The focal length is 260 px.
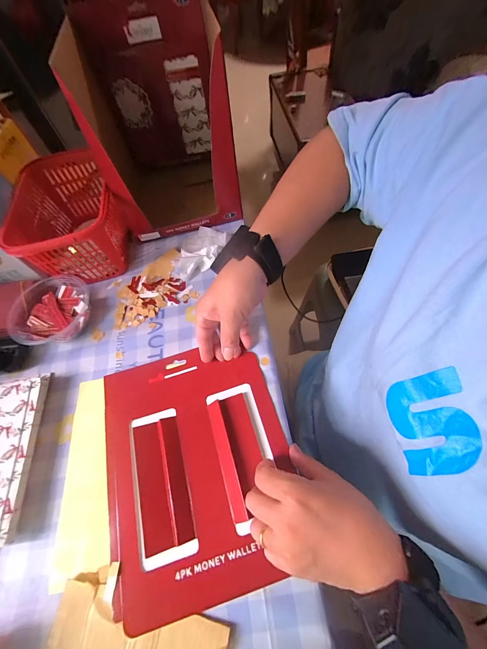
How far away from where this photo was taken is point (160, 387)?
34.8cm

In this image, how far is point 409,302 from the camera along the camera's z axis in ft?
0.765

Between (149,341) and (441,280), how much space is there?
13.65 inches

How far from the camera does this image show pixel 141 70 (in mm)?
444

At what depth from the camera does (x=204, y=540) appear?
0.875 ft

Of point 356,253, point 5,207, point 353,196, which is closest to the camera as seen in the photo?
point 353,196

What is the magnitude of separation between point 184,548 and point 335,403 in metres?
0.246

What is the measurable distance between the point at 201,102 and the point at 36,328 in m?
0.484

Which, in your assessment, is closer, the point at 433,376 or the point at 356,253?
the point at 433,376

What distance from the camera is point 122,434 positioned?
32.3 centimetres

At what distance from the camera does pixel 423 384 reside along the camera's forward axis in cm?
21.9

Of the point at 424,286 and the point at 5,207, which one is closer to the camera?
the point at 424,286

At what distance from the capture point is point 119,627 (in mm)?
242

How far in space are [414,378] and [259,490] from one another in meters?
0.170

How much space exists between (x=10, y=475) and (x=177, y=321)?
0.255 meters

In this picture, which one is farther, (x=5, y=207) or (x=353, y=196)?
(x=5, y=207)

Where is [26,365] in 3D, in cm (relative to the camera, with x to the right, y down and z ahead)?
(-31.1, 5.8, 38.1)

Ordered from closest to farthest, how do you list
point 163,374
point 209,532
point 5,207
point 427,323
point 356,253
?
point 427,323, point 209,532, point 163,374, point 5,207, point 356,253

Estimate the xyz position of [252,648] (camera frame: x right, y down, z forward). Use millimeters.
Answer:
(8, 277, 227)

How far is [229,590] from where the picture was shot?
244mm

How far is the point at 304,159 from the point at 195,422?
0.333 metres

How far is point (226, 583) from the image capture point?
247 mm

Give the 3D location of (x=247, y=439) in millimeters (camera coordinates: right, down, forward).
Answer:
(5, 135, 311)
